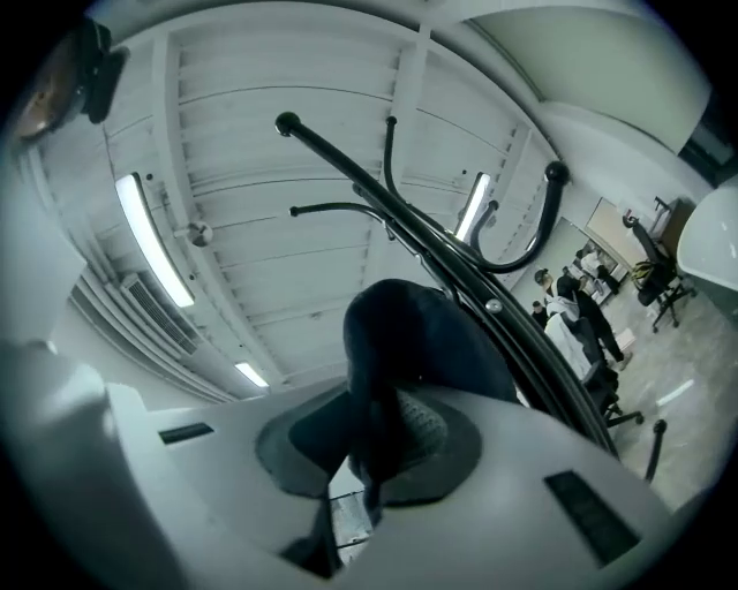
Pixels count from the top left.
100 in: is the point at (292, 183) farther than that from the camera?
Nope
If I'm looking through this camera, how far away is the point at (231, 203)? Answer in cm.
114.5 cm
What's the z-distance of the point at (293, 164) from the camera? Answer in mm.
1171 mm
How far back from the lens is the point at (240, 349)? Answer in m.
2.397 m
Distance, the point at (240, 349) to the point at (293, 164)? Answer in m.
2.785 m
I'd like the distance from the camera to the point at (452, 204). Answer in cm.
210.4 cm
